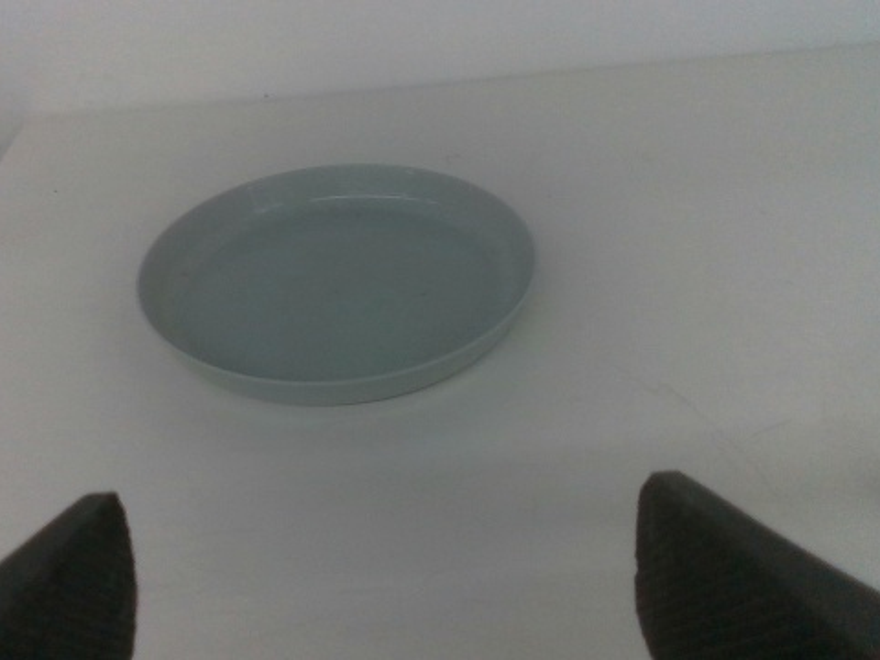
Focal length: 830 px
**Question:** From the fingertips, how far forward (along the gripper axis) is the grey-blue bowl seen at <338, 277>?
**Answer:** 29.0 cm

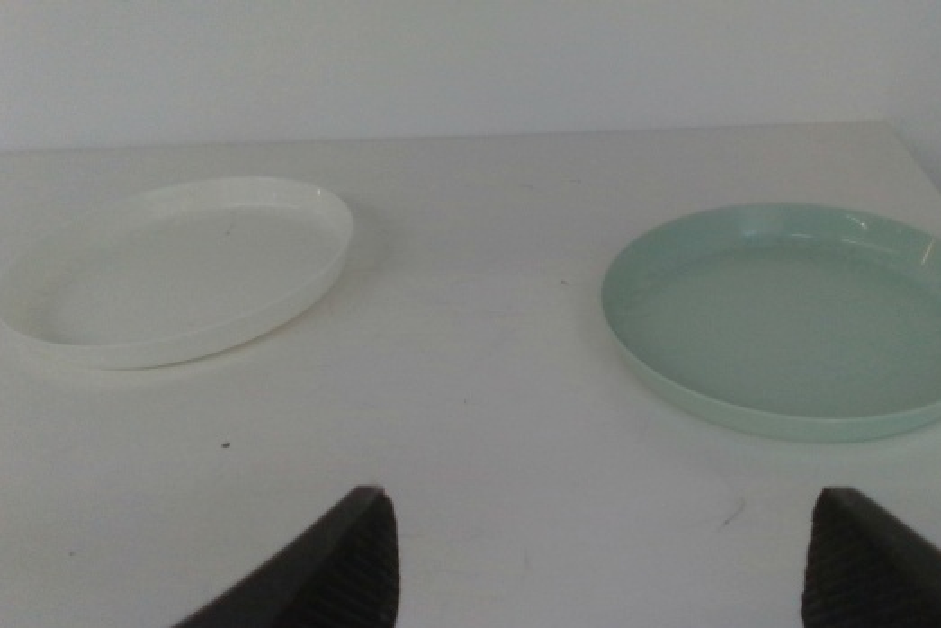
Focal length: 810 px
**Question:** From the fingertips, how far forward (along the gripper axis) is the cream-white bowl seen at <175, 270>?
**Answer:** 35.1 cm

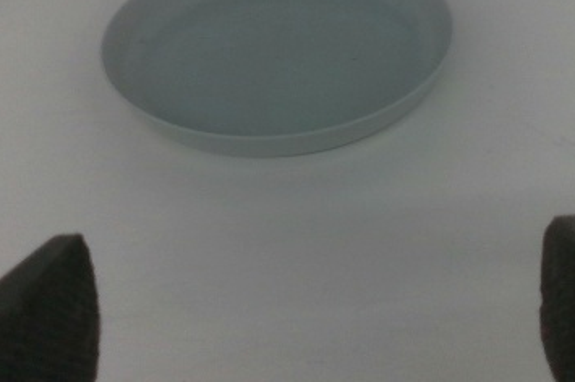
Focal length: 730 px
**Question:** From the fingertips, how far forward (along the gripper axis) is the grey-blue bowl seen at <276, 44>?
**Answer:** 29.1 cm

